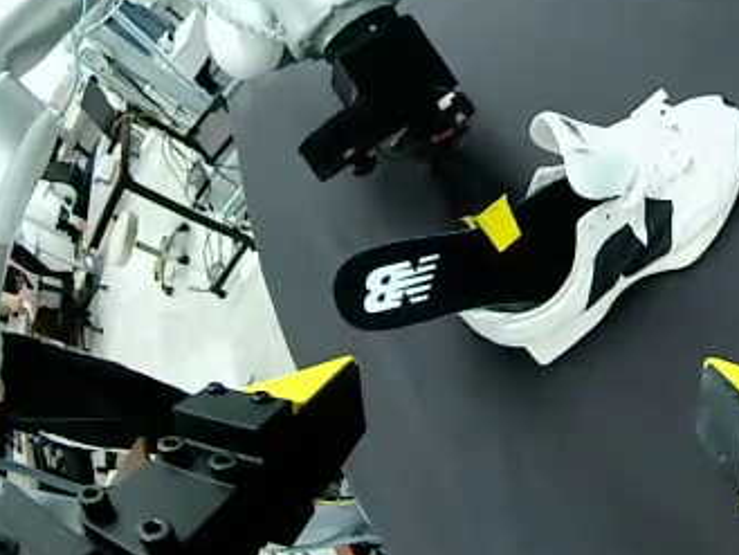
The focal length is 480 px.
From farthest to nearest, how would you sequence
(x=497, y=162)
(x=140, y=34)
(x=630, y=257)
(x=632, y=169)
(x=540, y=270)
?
(x=140, y=34) > (x=497, y=162) > (x=540, y=270) > (x=630, y=257) > (x=632, y=169)

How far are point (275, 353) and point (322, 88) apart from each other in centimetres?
137.1

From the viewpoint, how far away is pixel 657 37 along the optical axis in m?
0.388

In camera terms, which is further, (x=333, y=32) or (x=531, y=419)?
(x=531, y=419)

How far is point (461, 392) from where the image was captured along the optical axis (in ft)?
1.478

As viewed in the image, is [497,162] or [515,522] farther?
[497,162]

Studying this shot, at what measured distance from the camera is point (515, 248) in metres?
0.341

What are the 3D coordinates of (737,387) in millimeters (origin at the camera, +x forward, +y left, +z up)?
(79, -77, -29)

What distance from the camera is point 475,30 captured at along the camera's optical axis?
1.879 ft

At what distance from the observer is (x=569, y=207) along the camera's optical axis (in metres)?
0.337

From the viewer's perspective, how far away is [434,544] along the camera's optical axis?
0.431 meters

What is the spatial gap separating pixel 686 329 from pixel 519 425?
171 mm

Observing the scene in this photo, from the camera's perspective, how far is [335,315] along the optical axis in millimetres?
594

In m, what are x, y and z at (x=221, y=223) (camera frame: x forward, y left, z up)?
(2.058, 0.680, 0.211)

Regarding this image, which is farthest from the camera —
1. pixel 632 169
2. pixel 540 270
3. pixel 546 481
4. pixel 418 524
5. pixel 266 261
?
pixel 266 261

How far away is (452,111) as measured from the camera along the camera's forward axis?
289 mm

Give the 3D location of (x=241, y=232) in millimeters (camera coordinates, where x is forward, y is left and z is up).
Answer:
(2151, 606, 184)

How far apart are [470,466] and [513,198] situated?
27.4 centimetres

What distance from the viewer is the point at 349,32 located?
291 mm

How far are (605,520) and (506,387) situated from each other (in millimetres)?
154

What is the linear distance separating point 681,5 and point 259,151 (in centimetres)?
73.2

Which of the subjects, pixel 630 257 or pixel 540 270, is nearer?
pixel 630 257

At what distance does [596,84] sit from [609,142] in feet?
0.637
